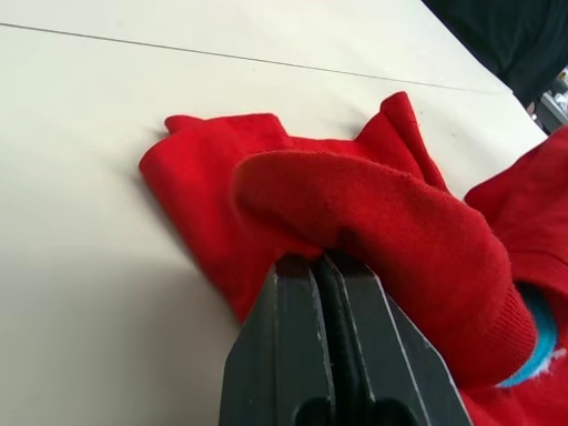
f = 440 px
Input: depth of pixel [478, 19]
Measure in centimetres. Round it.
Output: Depth: 94 cm.
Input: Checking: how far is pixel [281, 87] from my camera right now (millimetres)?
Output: I'd estimate 269 mm.
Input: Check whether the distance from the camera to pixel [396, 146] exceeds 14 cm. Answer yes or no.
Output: Yes
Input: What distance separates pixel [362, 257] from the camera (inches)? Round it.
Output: Pixel [362, 257] sits about 3 in away.
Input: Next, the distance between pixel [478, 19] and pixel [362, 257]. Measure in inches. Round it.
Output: Roughly 41 in.
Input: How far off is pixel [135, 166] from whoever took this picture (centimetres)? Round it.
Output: Approximately 16 cm.
